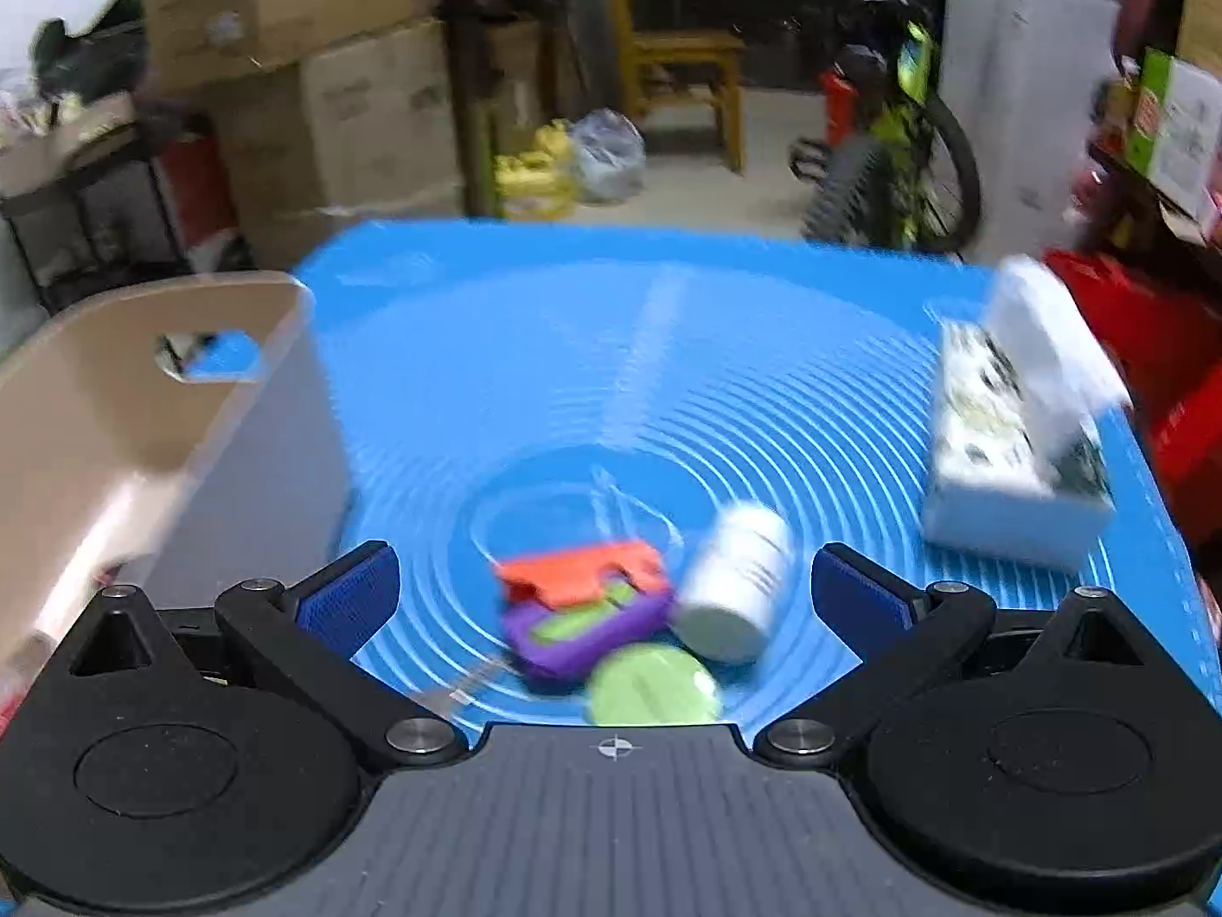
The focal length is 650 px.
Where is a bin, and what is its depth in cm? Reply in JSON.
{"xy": [100, 423], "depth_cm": 30.6}
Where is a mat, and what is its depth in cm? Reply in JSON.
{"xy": [662, 346], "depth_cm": 42.2}
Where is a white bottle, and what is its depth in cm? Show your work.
Location: (735, 585)
Endpoints: (695, 562), (778, 605)
Apparent size = sqrt((778 - 695)**2 + (605 - 562)**2) = 93 px
True size ~ 3.6 cm
Depth = focal length * true size / apparent size = 650 * 3.6 / 93 = 25.2 cm
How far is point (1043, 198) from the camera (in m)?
1.155
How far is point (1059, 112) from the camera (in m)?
1.025
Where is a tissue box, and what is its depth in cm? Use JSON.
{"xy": [1016, 432], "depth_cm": 25.8}
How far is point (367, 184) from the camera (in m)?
0.992
